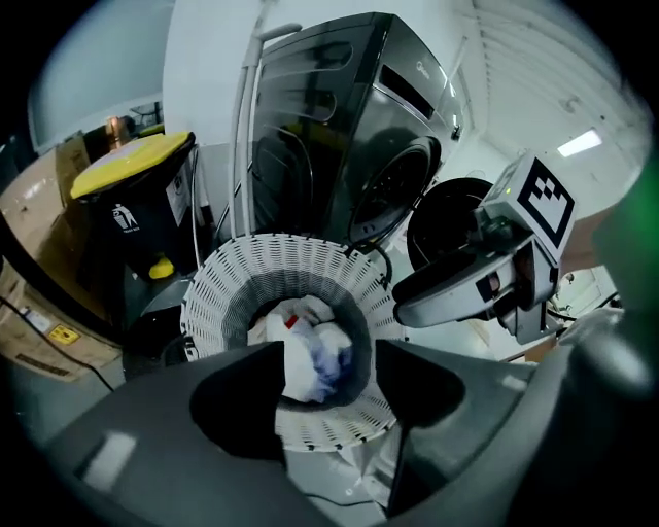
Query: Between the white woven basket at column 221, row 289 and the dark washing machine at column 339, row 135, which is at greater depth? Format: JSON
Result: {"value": "white woven basket"}
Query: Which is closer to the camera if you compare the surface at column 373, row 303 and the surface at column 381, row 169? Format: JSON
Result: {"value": "surface at column 381, row 169"}
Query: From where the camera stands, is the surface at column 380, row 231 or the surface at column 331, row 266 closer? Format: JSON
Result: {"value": "surface at column 331, row 266"}
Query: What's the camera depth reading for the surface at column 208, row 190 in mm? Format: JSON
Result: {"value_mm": 506}
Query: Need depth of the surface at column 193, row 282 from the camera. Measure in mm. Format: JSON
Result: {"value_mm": 209}
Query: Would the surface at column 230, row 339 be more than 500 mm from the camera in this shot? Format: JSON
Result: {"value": false}
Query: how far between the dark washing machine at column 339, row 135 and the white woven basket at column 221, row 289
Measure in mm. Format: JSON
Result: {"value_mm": 371}
